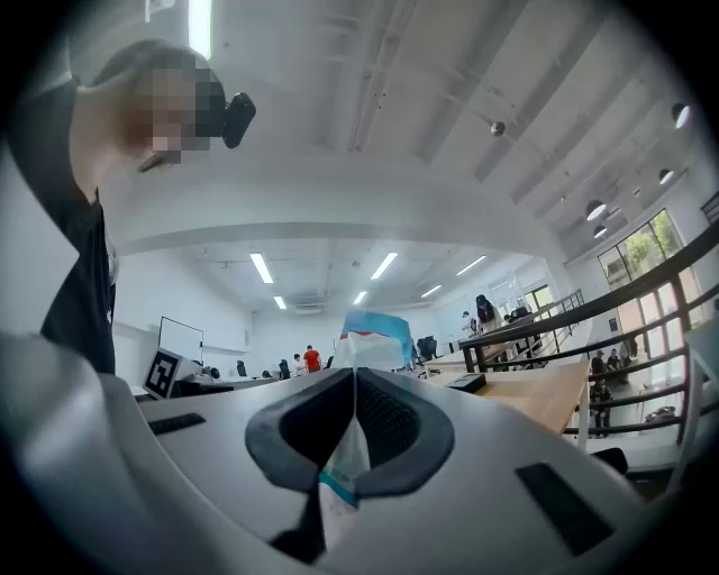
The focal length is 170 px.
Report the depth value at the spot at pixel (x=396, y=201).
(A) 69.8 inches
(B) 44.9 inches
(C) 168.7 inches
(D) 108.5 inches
A
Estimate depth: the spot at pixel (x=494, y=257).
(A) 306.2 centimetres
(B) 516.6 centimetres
B
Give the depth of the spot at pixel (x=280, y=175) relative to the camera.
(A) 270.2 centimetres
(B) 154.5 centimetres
B
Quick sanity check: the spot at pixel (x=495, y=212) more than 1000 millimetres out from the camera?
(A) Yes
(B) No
A
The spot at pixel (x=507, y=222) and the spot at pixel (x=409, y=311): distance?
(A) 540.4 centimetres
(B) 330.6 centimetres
A
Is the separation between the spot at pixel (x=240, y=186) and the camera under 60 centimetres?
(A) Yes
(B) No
B
